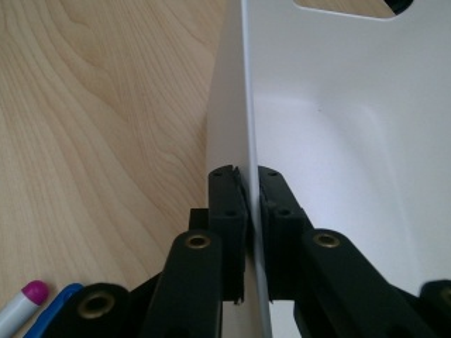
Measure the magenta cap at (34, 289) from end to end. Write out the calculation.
Real span ≈ 1.4 cm
Edge pixels: (28, 283), (44, 299)
Span in pixels = √((44 − 28)² + (299 − 283)²) = 23 px
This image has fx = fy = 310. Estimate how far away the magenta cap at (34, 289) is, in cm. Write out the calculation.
Distance = focal length × real span ÷ span in pixels = 310 × 1.4 ÷ 23 = 18.9 cm
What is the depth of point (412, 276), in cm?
23.5
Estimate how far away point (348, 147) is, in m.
0.271
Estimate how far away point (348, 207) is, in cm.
24.8
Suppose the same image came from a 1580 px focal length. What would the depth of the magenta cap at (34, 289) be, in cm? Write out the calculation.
Distance = focal length × real span ÷ span in pixels = 1580 × 1.4 ÷ 23 = 96.2 cm
